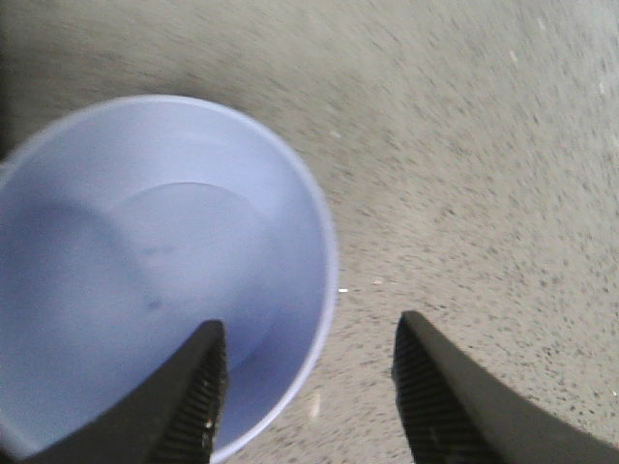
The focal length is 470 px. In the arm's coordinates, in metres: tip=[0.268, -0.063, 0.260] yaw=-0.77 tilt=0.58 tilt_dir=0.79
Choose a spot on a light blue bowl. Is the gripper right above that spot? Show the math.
Light blue bowl: pixel (160, 215)
Going straight down, the gripper lands at: (315, 341)
Gap right in the image ≈ -0.080 m
Gap up in the image ≈ 0.067 m
Image right, in the arm's axes = (cos(yaw), sin(yaw)) = (cos(-0.77), sin(-0.77)) = (0.718, -0.696)
Image up, in the arm's axes = (-sin(yaw), cos(yaw)) = (0.696, 0.718)
Move = gap right × image right + gap up × image up = -0.080 × (0.718, -0.696) + 0.067 × (0.696, 0.718) = (-0.011, 0.104) m
Goal = tip + move = (0.268, -0.063) + (-0.011, 0.104) = (0.257, 0.041) m
Length of the move = √((-0.011)² + 0.104²) = 0.105 m
Lined up (within 0.02 m)? 0.105 ≥ 0.02, so no
